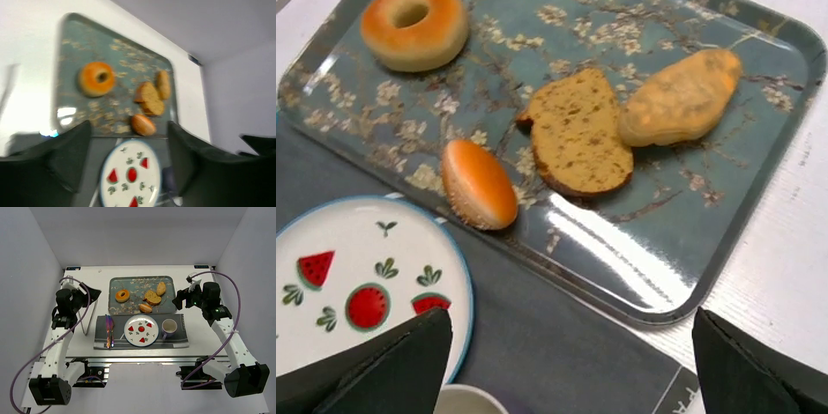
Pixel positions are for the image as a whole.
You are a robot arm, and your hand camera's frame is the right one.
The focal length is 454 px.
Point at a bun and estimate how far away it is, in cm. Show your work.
Position in the image: (479, 184)
Opposite edges: (459, 139), (495, 229)
Size in pixels = sqrt((495 - 459)^2 + (229 - 139)^2) = 97 px
Actual size: about 7.8 cm
Distance = focal length * actual size / size in pixels = 454 * 7.8 / 97 = 36.5 cm
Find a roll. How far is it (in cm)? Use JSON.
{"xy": [682, 95], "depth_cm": 35.8}
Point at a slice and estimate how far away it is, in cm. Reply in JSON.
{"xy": [575, 133], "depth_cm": 37.8}
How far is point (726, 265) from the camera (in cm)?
36.9
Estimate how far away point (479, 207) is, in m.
0.350
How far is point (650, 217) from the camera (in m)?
0.382
